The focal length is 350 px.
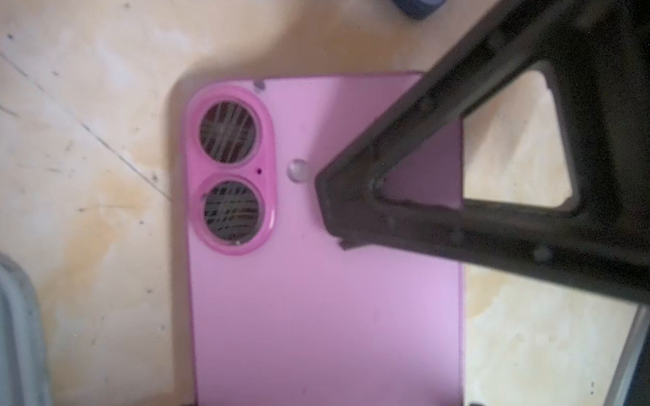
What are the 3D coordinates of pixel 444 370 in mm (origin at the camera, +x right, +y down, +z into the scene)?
(31, 41, 88)

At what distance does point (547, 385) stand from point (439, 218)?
0.448ft

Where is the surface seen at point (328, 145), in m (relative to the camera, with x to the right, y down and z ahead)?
(0.001, -0.013, 0.088)

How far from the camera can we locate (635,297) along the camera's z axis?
0.177ft

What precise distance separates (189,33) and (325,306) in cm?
7.8

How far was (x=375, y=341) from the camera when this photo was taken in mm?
87

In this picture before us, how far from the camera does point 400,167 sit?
8.5 cm

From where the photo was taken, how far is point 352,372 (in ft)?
0.285

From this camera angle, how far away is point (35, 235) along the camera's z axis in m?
0.083

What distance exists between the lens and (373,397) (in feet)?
0.285

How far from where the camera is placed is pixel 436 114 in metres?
0.069

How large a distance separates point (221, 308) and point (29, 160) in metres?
0.055

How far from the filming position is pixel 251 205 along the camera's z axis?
86 millimetres

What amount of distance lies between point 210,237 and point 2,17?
0.213 ft

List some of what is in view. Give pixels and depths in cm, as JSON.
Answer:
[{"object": "phone", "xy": [326, 324], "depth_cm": 8.7}]
